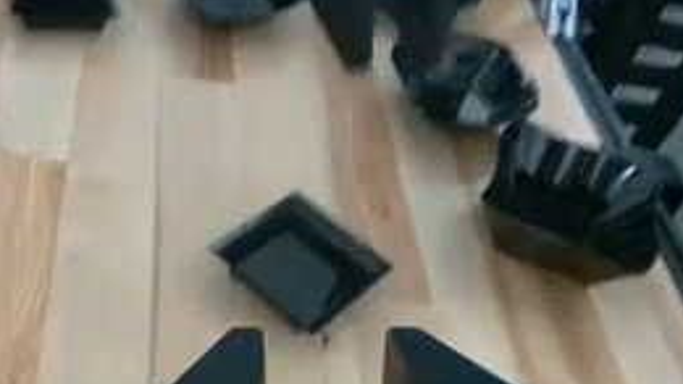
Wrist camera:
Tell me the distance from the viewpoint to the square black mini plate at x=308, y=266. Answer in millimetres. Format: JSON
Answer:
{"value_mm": 399}
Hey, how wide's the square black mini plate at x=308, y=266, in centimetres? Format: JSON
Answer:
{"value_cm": 6.1}
